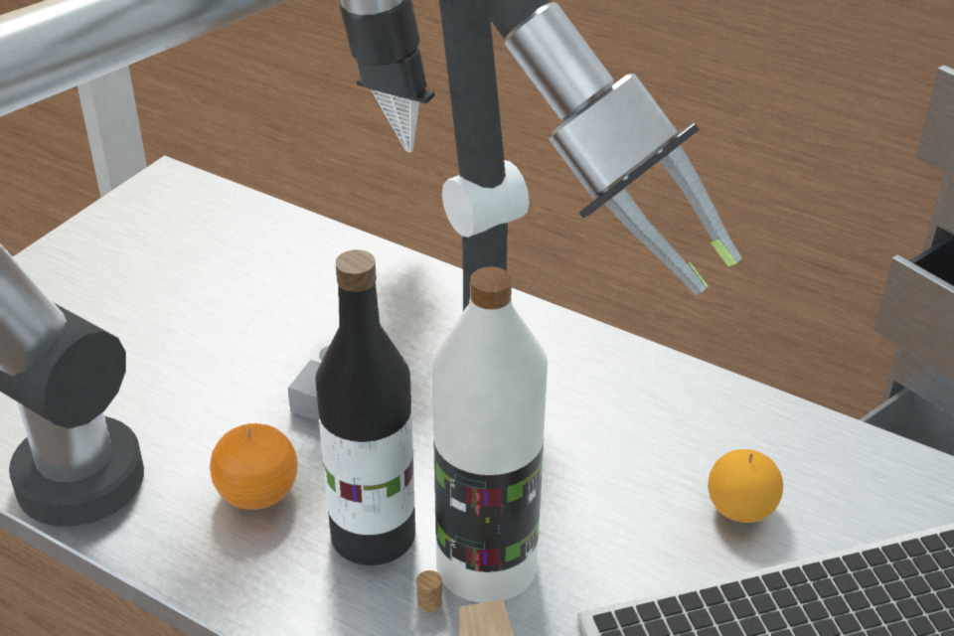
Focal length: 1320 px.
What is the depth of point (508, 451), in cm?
100.1
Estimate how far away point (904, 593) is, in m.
1.101
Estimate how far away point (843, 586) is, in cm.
110.6
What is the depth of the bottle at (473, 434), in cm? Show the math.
Actual span: about 8.5 cm
Endpoints: (433, 434), (544, 434)
Apparent span = 544 - 433 = 111 px
Distance from the camera = focal length * actual span / apparent span = 1320 * 8.5 / 111 = 101.1 cm
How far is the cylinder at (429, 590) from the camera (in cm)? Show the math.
Actual span: about 3.4 cm
Endpoints: (429, 570), (429, 611)
Apparent span = 611 - 570 = 41 px
Distance from the camera = focal length * actual span / apparent span = 1320 * 3.4 / 41 = 109.5 cm
